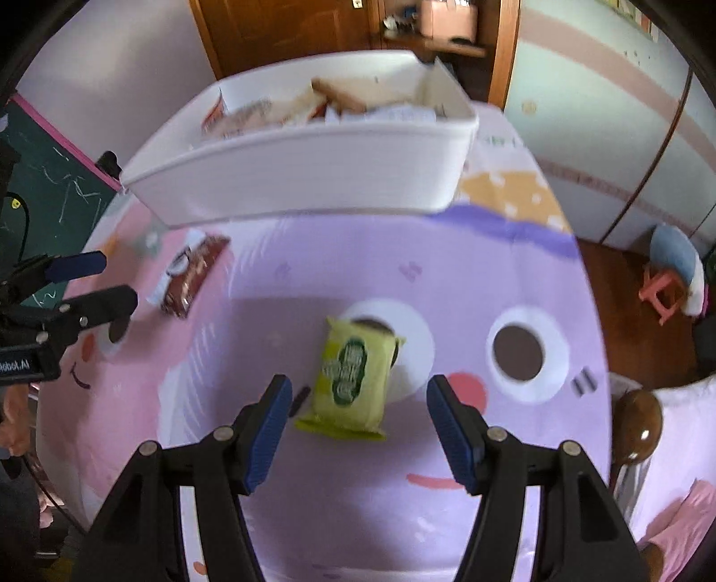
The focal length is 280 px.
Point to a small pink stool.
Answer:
[662, 291]

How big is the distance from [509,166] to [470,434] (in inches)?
10.93

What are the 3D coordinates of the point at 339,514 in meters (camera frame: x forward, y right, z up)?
(0.122, -0.011, -0.116)

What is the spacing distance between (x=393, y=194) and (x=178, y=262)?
0.185 meters

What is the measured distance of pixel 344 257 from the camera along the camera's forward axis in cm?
19.5

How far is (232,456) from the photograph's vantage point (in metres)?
0.068

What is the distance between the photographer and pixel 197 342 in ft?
0.577

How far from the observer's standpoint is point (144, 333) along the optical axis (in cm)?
18.4

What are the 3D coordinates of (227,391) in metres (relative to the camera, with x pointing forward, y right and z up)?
(0.158, -0.086, -0.055)

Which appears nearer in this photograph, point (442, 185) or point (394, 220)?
point (442, 185)

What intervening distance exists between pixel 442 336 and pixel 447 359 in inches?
0.58

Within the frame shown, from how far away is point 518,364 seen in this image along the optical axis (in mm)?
149

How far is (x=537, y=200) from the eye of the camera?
20.8cm

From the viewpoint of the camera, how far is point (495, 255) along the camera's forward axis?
18.5 cm

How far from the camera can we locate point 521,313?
0.536ft

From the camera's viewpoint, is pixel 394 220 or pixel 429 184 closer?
pixel 429 184

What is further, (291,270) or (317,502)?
(291,270)

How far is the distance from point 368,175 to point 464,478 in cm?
18.0

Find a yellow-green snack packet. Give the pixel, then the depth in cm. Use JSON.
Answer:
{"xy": [351, 380], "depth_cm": 13.8}
